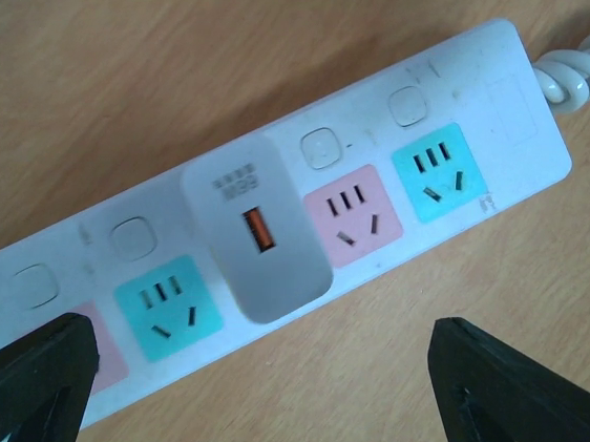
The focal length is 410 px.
Prompt: Suppose the white square button at (x=320, y=147) got nudged directly toward the long white power strip. Would it move to the left or right in the image?
Response: left

Prompt: To help a person at the camera spot the white square button at (x=320, y=147), should I tell them it's left or right of the long white power strip?
Response: right

